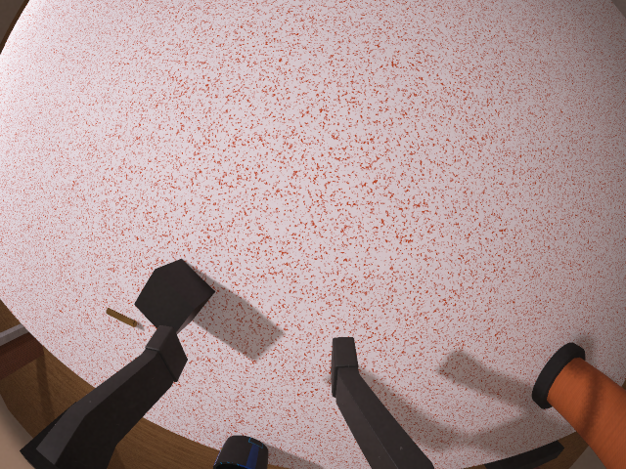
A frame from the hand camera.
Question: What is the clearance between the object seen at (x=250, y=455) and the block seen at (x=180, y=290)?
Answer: roughly 5.2 in

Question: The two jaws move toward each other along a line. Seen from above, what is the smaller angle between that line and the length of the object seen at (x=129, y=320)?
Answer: roughly 13 deg

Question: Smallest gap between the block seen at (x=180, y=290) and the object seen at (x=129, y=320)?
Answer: roughly 1.9 in

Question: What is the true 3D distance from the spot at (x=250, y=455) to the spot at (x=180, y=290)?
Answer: roughly 6.8 in

